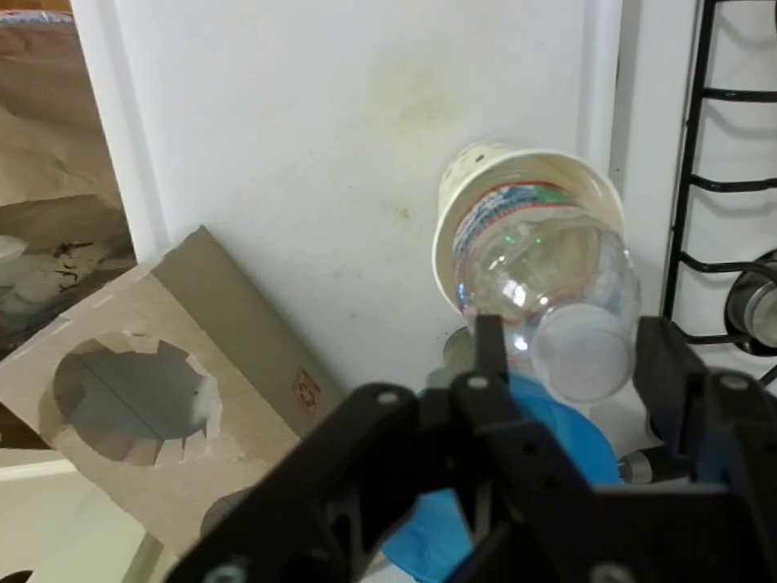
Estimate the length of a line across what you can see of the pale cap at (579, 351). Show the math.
Physical size ≈ 2.9 cm
Opposite edges: (556, 308), (604, 398)
Size in pixels = sqrt((604 - 556)^2 + (398 - 308)^2) = 102 px
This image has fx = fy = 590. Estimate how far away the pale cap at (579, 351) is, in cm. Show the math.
Distance = focal length * physical size / size in pixels = 590 * 2.9 / 102 = 16.8 cm
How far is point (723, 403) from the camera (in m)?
0.12
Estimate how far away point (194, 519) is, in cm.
33.4
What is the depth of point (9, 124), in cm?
47.7
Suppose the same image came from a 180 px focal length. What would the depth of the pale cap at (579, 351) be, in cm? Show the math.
Distance = focal length * physical size / size in pixels = 180 * 2.9 / 102 = 5.1 cm
